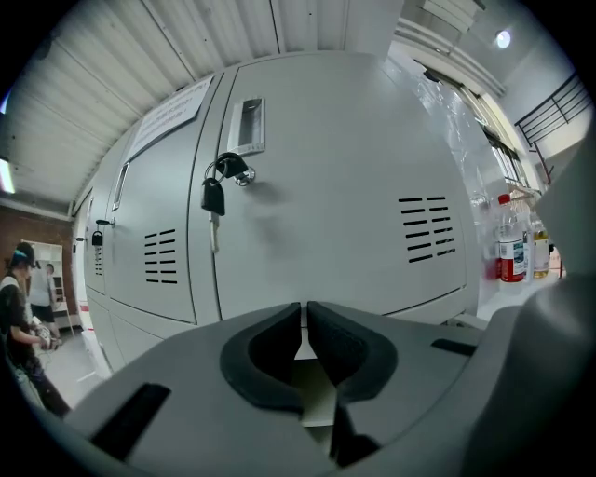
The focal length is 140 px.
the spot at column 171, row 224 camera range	0.123m
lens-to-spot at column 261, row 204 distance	0.119m
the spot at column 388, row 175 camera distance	0.115m
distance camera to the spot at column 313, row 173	0.119m
